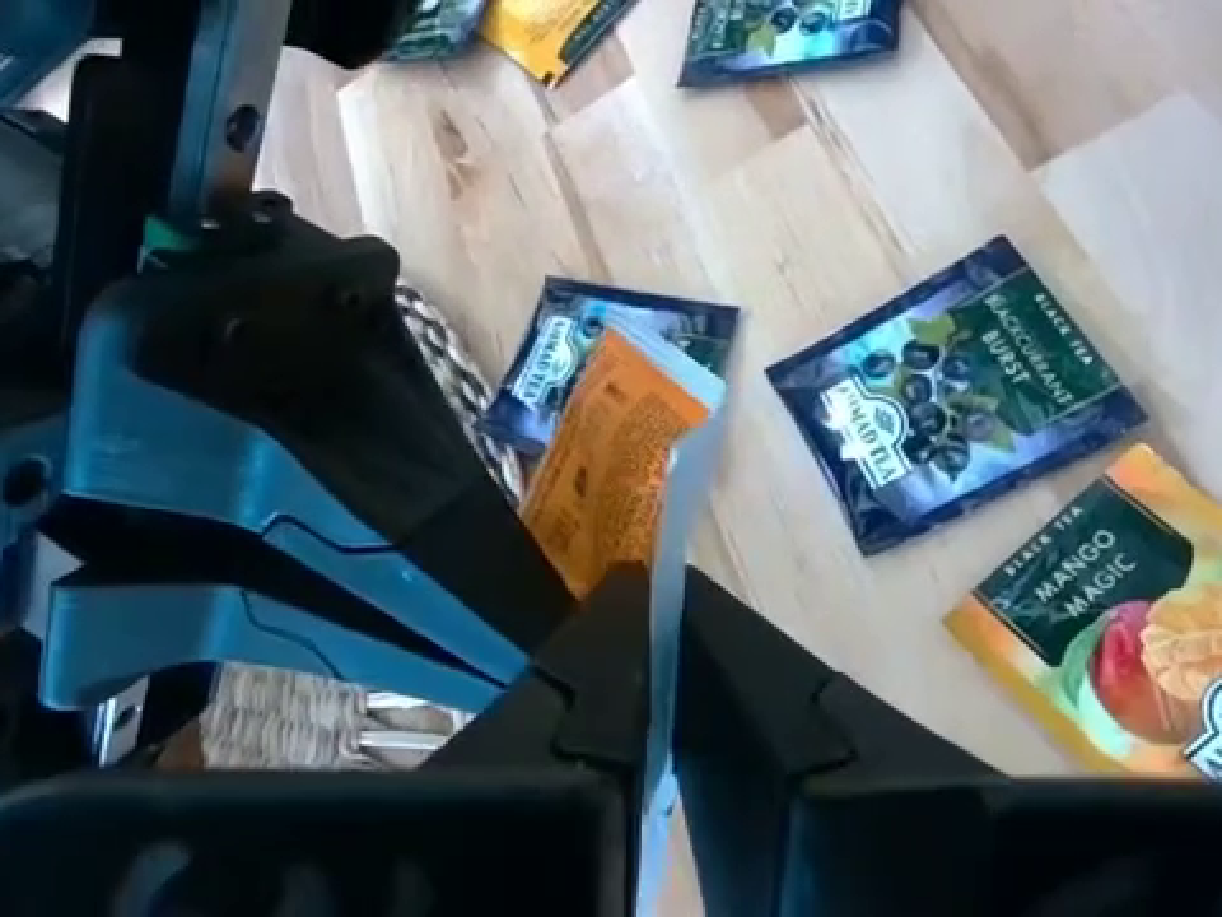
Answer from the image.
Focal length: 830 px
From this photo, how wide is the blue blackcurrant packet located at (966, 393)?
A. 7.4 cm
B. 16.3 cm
A. 7.4 cm
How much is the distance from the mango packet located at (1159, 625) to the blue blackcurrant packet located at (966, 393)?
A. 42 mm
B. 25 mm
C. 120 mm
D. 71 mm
D. 71 mm
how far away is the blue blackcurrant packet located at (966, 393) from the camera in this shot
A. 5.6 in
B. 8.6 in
B. 8.6 in
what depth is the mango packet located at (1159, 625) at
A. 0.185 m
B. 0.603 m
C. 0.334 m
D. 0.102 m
A. 0.185 m
